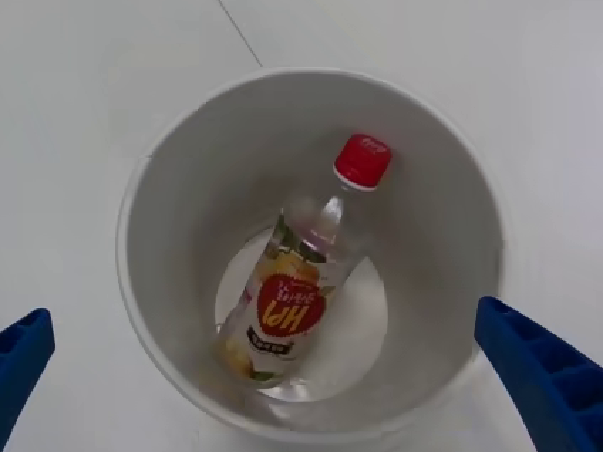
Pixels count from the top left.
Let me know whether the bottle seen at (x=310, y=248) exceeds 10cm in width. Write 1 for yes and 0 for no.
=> 0
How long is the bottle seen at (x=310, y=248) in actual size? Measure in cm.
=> 19cm
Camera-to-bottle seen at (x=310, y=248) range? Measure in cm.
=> 37cm
